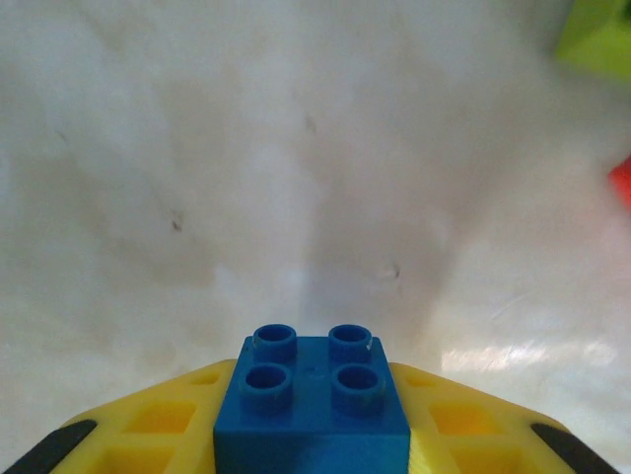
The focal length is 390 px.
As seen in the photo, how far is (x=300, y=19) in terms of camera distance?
3.70 inches

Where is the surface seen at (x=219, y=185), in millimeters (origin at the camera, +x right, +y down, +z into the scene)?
(-23, -14, 102)

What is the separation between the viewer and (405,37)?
0.092m

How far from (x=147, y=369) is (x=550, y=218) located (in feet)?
0.381

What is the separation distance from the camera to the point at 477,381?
0.339 feet

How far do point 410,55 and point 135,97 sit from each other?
0.070 metres

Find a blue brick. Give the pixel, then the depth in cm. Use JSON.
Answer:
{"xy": [314, 390], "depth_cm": 7.2}

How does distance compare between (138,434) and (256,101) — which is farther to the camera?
(256,101)

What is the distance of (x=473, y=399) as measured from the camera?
0.236 feet

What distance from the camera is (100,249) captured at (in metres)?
0.108

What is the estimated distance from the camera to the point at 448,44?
9.2 centimetres

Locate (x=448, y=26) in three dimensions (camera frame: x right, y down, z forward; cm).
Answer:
(3.3, -5.1, 9.1)

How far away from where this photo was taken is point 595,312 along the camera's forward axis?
0.098 metres

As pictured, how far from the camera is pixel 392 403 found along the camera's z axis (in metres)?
0.070

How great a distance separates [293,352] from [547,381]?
7.1 centimetres

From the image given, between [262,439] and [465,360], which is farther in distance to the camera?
[465,360]

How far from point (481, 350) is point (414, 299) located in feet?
0.074
